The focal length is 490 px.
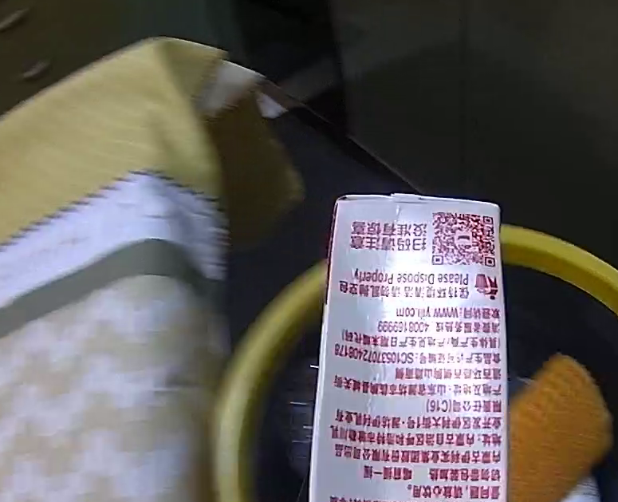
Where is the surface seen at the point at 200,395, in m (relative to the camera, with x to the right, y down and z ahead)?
(-0.048, 0.059, 0.200)

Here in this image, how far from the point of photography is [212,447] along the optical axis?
0.197 metres

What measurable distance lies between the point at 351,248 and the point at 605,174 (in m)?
0.609

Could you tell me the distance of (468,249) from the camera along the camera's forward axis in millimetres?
100

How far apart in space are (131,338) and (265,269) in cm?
97.4

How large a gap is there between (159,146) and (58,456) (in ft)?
0.593

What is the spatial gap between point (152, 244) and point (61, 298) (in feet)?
0.175

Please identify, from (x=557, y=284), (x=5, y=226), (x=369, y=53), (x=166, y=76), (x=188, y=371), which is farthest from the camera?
(x=369, y=53)

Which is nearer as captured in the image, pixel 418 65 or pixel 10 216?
pixel 10 216

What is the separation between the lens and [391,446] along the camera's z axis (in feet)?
0.266

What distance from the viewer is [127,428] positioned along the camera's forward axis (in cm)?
16.7

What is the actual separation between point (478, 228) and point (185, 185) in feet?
0.673

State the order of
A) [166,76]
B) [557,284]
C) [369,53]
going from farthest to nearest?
1. [369,53]
2. [166,76]
3. [557,284]

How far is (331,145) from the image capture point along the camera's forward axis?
141.3cm

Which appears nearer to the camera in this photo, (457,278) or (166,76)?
(457,278)

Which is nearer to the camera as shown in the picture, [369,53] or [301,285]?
[301,285]

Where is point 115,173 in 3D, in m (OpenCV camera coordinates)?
(-0.114, -0.049, 0.271)

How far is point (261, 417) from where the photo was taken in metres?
0.221

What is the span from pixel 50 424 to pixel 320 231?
41.15 inches

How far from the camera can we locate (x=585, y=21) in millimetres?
469

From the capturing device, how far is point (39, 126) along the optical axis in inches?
12.70

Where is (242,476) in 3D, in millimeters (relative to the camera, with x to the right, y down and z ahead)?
(-31, 95, 195)

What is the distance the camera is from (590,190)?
0.613m
